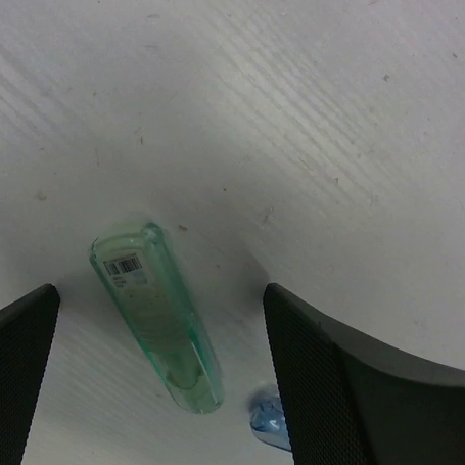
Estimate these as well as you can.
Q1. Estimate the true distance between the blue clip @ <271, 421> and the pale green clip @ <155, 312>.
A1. 2.7 in

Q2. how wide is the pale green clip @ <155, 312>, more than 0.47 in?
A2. yep

